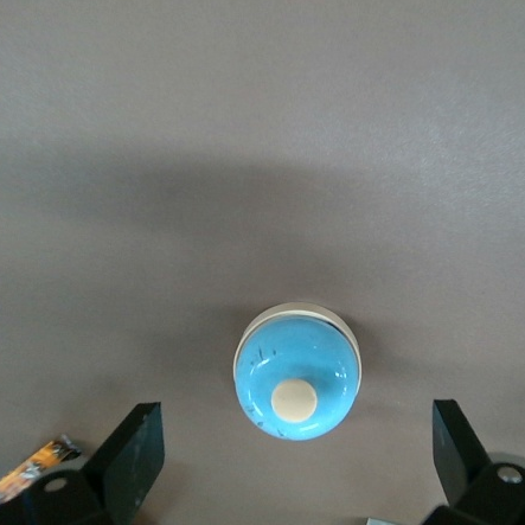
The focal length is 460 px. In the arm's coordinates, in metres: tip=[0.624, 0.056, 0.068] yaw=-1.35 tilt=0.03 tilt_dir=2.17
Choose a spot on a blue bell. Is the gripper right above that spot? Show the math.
Blue bell: pixel (298, 371)
Where the gripper would land: (305, 365)
Gap right in the picture: about -0.003 m
Gap up in the picture: about -0.002 m
Picture right, in the arm's axes = (cos(yaw), sin(yaw)) = (cos(-1.35), sin(-1.35)) = (0.219, -0.976)
Picture up, in the arm's axes = (-sin(yaw), cos(yaw)) = (0.976, 0.219)
Move = gap right * picture right + gap up * picture up = -0.003 * (0.219, -0.976) + (-0.002) * (0.976, 0.219) = (-0.003, 0.002) m
Goal = tip + move = (0.624, 0.056) + (-0.003, 0.002) = (0.621, 0.058) m
Distance to move = sqrt((-0.003)^2 + 0.002^2) = 0.004 m
Lined up (within 0.02 m)? 0.004 < 0.02, so yes
